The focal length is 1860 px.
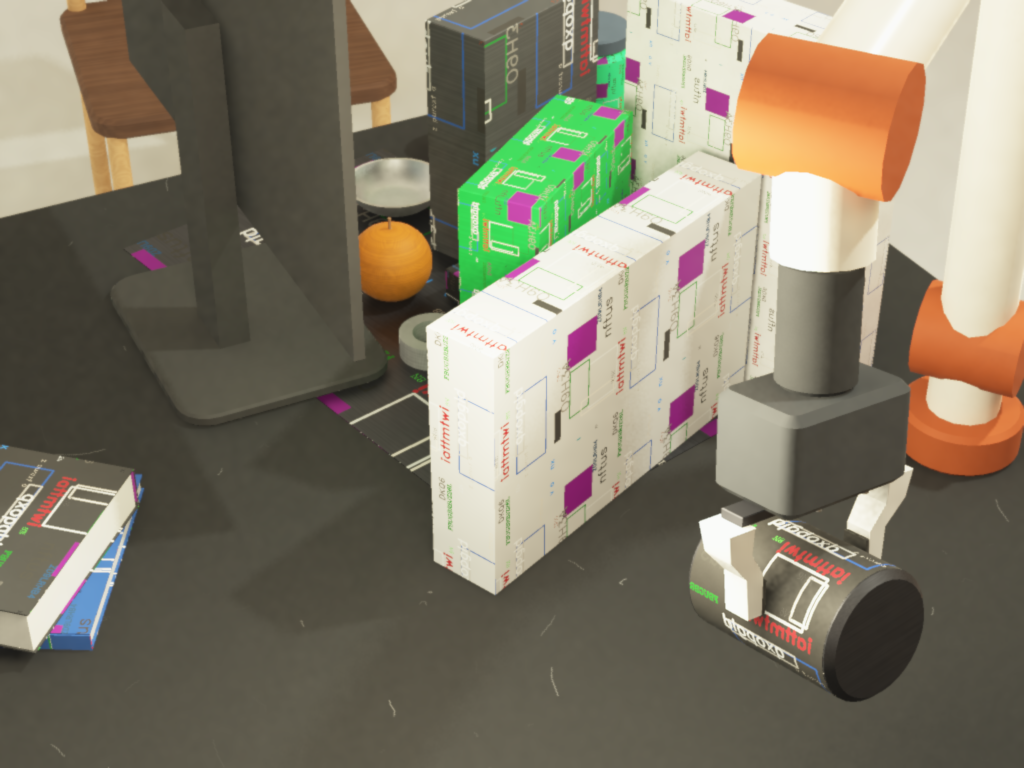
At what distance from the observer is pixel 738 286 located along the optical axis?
1.349 metres

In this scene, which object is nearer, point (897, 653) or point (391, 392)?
point (897, 653)

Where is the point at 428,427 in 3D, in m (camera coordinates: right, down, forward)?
(-0.062, 0.032, 1.390)

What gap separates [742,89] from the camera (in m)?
0.882

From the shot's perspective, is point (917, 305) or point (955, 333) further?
point (917, 305)

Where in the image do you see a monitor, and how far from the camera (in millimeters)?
[288, 184], 1263 millimeters

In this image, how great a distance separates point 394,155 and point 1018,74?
0.718 metres

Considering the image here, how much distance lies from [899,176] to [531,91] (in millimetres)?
653

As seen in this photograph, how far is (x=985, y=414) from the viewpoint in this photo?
1332 millimetres

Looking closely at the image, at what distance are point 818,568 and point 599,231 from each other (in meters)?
0.362

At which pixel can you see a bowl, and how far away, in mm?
(393, 186), 1677 mm

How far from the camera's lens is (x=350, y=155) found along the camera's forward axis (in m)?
1.145

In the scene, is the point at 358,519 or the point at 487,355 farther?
the point at 358,519

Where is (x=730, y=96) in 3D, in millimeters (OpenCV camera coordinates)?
(154, -202, 1310)

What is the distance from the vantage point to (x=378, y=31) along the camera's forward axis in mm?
3880

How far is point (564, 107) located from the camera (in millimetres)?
1343

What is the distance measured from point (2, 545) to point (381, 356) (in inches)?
13.94

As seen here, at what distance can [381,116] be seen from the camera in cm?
269.5

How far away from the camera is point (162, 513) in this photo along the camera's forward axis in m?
1.309
